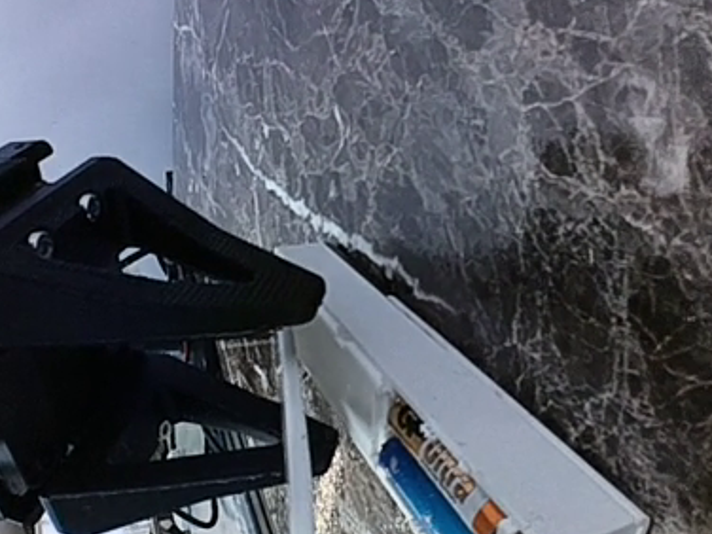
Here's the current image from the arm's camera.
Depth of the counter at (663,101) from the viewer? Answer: 8.7 centimetres
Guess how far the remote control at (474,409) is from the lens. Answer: 12.1 centimetres
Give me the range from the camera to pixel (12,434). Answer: 14.1 centimetres
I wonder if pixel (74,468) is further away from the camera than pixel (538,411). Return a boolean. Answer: True
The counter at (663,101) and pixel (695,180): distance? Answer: 1.3 centimetres
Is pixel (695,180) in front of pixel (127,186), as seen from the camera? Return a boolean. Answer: True
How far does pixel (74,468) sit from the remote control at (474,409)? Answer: 10.9 centimetres
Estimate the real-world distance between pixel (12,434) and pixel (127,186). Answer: 7.0 centimetres
